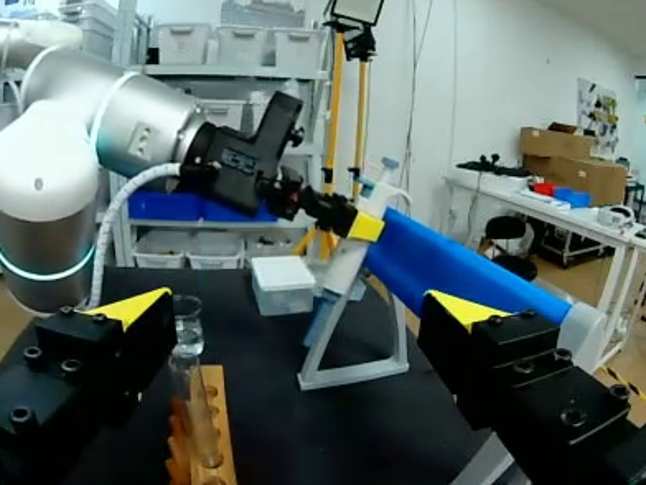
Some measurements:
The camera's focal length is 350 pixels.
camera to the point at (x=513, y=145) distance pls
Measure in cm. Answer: 294.7 cm
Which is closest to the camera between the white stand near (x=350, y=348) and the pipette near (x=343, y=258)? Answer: the pipette
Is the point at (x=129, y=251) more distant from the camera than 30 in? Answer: yes
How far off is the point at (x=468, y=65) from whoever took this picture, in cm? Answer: 253.5 cm
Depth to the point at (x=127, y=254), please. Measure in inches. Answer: 71.0 in
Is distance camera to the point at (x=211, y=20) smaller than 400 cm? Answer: yes
